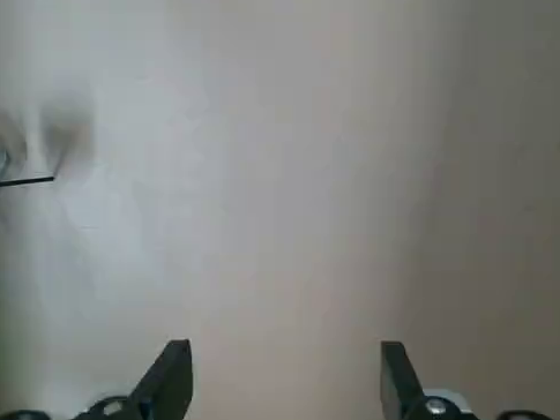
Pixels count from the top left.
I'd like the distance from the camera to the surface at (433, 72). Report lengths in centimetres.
Approximately 46.1 cm.
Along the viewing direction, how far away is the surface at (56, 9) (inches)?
Its depth is about 21.2 in.
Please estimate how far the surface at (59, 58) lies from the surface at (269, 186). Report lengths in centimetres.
I'd say 29.9 cm.
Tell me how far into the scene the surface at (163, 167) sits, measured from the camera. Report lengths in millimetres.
562 mm or so.
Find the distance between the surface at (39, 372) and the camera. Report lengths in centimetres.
Roughly 69.7 cm.
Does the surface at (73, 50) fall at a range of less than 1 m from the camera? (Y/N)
Y
